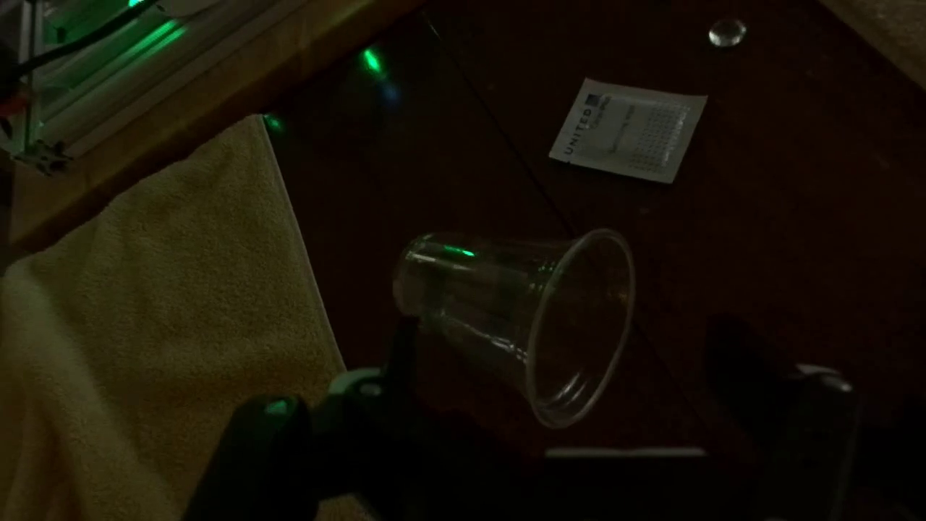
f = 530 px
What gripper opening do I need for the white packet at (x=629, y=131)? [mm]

78 mm.

